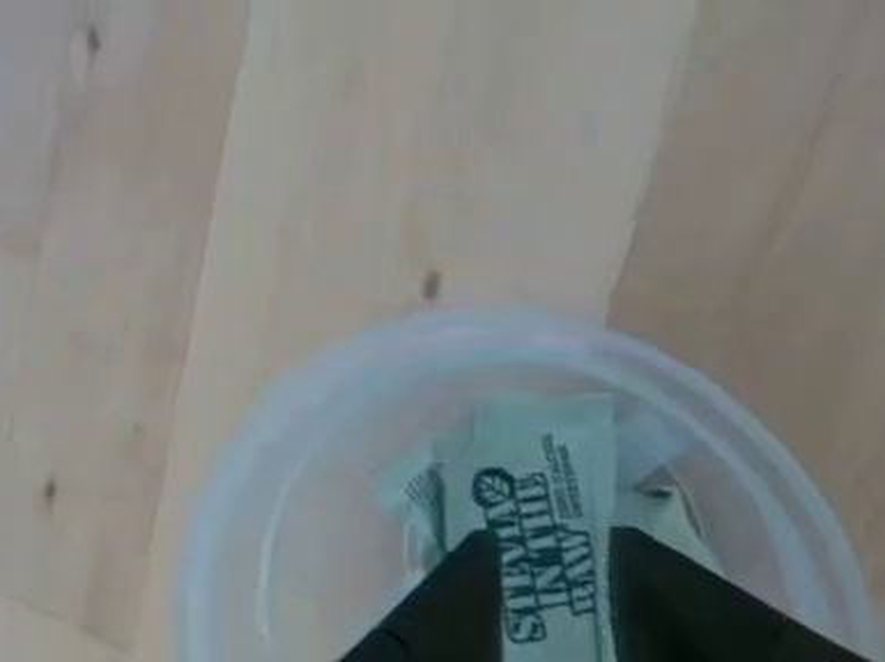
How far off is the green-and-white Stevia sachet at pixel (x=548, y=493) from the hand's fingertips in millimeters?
27 millimeters.
